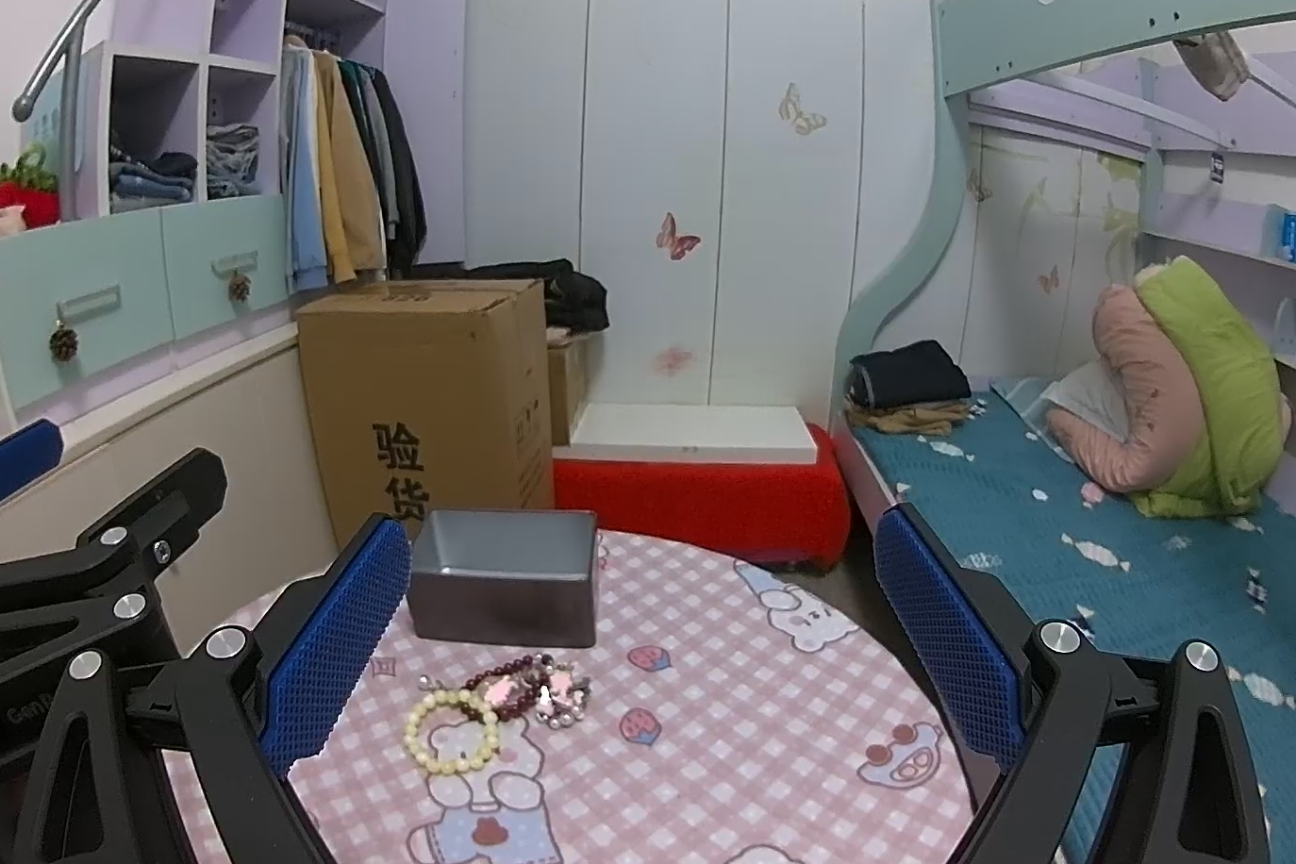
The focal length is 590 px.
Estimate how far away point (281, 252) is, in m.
1.112
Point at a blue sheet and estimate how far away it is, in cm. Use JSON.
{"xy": [1010, 471], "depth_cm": 120.6}
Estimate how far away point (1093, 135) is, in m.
1.383
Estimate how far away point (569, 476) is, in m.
1.472
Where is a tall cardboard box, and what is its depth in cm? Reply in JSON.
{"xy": [428, 407], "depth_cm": 104.8}
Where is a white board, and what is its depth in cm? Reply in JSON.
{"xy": [654, 100], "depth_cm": 155.5}
